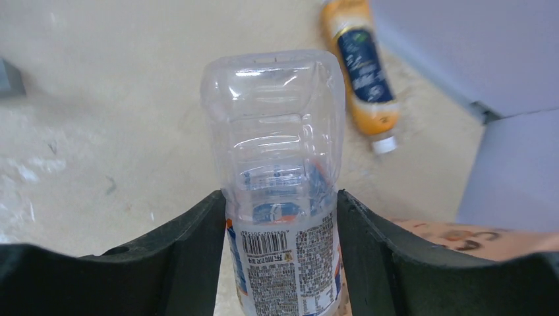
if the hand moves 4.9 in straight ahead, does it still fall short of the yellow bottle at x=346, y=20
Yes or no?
Yes
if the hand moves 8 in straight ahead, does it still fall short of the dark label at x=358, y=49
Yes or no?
Yes
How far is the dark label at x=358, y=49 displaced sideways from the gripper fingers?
97 mm to the right, more or less.
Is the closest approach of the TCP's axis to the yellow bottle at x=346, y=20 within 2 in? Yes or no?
No
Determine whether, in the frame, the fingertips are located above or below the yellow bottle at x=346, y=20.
The fingertips appear below the yellow bottle at x=346, y=20 in the frame.
